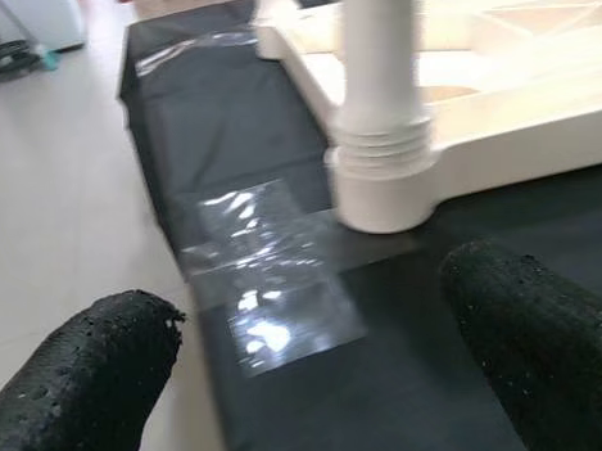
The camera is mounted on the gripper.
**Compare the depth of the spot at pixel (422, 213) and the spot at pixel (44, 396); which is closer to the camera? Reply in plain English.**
It's the spot at pixel (44, 396).

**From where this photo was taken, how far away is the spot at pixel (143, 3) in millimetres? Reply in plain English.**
It's 1098 mm away.

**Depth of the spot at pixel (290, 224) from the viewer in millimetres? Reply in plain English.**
I'd estimate 298 mm.

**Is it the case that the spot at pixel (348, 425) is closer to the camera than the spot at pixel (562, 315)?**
No.

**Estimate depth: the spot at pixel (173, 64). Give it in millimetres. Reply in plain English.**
The spot at pixel (173, 64) sits about 571 mm away.

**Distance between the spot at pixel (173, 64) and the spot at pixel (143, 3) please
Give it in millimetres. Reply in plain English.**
~629 mm

